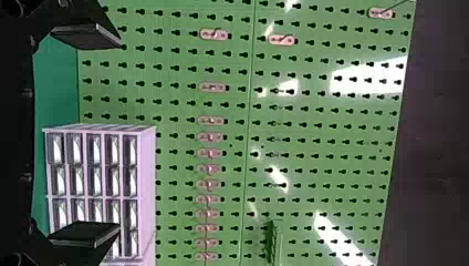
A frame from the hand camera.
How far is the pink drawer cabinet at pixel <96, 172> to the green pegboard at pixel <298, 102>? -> 58.4 centimeters
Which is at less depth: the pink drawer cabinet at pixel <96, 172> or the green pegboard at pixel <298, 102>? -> the pink drawer cabinet
